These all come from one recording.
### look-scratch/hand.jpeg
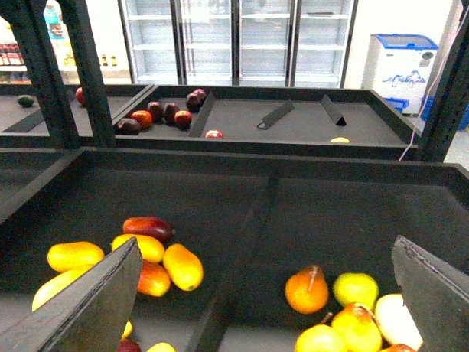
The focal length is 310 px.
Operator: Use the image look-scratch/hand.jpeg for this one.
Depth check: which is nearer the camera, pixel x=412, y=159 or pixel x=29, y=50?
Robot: The closer one is pixel x=29, y=50.
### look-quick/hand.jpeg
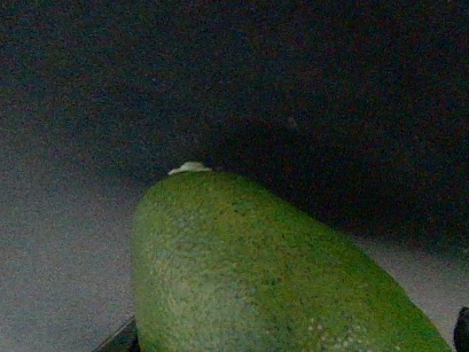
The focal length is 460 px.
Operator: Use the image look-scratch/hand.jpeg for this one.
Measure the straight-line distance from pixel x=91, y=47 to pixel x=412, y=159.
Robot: About 1.028 metres, straight-line.
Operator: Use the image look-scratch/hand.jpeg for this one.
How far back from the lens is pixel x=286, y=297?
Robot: Close to 0.556 metres.
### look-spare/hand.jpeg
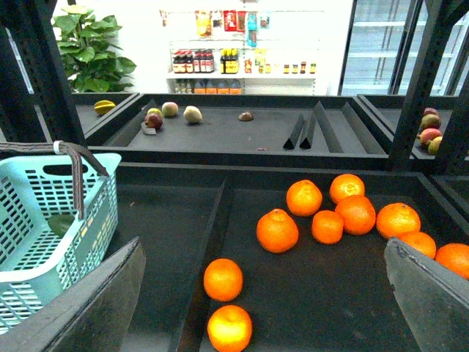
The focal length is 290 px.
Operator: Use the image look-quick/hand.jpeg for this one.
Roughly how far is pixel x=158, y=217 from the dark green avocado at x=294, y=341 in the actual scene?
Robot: About 0.035 metres.
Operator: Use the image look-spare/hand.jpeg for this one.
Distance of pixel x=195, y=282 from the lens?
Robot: Pixel x=195, y=282 sits about 0.521 metres away.
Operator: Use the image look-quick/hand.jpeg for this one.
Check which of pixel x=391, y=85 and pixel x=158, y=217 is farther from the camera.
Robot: Farther: pixel x=391, y=85
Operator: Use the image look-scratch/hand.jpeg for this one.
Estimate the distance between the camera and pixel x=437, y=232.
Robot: That's 0.734 metres.
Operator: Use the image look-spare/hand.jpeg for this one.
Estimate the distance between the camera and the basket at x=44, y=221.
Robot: About 0.748 metres.
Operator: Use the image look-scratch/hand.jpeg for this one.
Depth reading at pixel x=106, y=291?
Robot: Roughly 0.078 metres.
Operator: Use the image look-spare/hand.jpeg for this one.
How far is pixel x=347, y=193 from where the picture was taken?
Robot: 0.766 metres or so.
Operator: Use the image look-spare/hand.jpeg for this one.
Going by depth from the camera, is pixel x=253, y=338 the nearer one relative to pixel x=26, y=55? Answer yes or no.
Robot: yes
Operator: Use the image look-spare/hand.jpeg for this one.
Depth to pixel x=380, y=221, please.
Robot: Around 0.693 metres.
